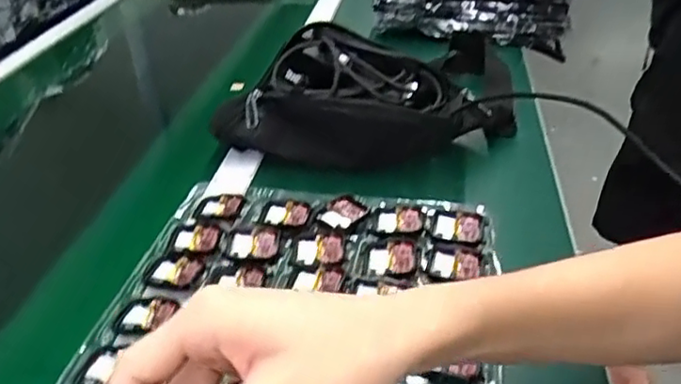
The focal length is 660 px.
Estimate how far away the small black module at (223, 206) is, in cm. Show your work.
Edges: (197, 205), (242, 207)
True size ≈ 4.1 cm
Apparent size = √((242 - 197)² + (207 - 205)²) = 45 px
Depth = focal length × true size / apparent size = 660 × 4.1 / 45 = 60.1 cm
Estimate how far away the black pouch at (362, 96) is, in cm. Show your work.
Edges: (264, 73), (514, 133)
True size ≈ 25.7 cm
Apparent size = √((514 - 264)² + (133 - 73)²) = 257 px
Depth = focal length × true size / apparent size = 660 × 25.7 / 257 = 66.0 cm
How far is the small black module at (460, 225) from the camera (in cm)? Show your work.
Edges: (431, 223), (484, 230)
True size ≈ 4.4 cm
Apparent size = √((484 - 431)² + (230 - 223)²) = 53 px
Depth = focal length × true size / apparent size = 660 × 4.4 / 53 = 54.8 cm
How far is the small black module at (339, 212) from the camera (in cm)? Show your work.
Edges: (317, 213), (368, 213)
True size ≈ 4.4 cm
Apparent size = 368 - 317 = 51 px
Depth = focal length × true size / apparent size = 660 × 4.4 / 51 = 56.9 cm
